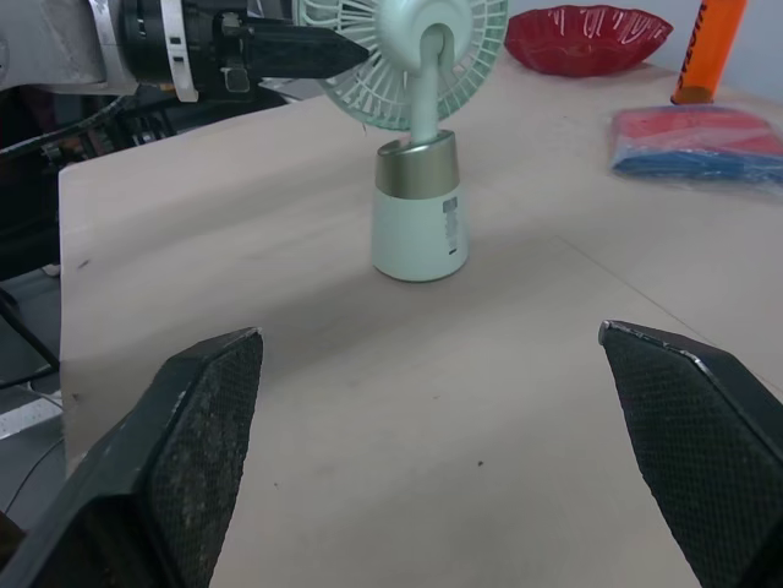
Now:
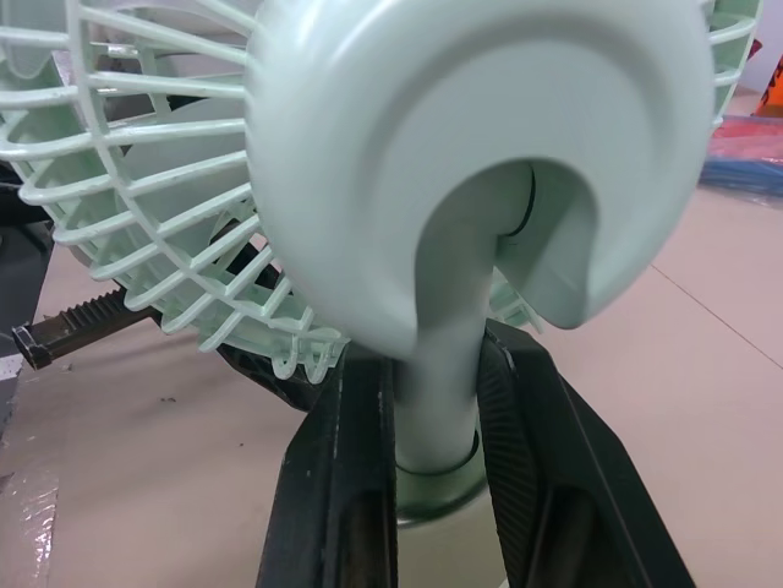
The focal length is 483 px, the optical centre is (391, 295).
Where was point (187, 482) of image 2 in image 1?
[238, 518]
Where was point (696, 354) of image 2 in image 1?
hidden
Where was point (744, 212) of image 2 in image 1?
[670, 198]
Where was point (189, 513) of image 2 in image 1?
[245, 544]
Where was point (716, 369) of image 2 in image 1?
hidden
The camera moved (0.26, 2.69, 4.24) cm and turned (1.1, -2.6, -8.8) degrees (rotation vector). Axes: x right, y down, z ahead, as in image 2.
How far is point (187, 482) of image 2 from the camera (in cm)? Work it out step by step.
In image 1: (238, 518)
Lens distortion: small
Corrected for the turn = (238, 518) rotated by (-1.1, 2.6, 8.8) degrees = (228, 502)
Shift in x = 228 - 187 = 41 px
Pixels from centre = 228 - 391 = -163 px
Depth = (focal length * move right - pixels from centre * move ahead) / shift = (483 * 0.26 - (-163) * 4.24) / 41 = (125.58 - (-691.12)) / 41 = 816.7 / 41 = 19.9 cm
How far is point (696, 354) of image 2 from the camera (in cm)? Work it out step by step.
In image 1: hidden, so can't triangulate
Depth by eye ≈ 25.3 cm
